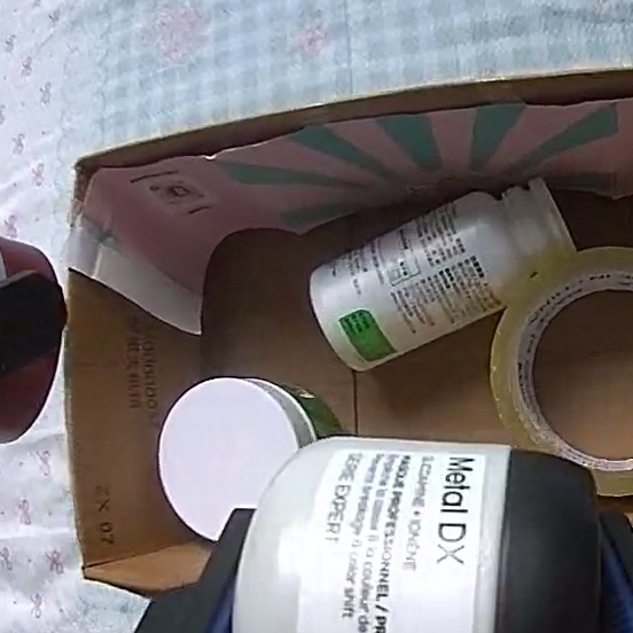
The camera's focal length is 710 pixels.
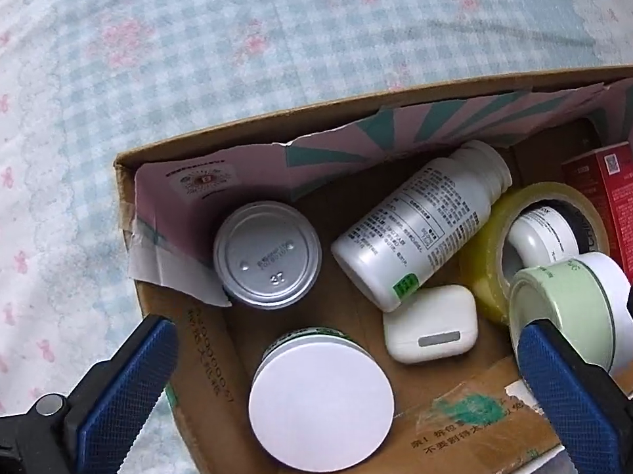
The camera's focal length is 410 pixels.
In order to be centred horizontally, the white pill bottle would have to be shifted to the left.
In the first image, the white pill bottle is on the right.
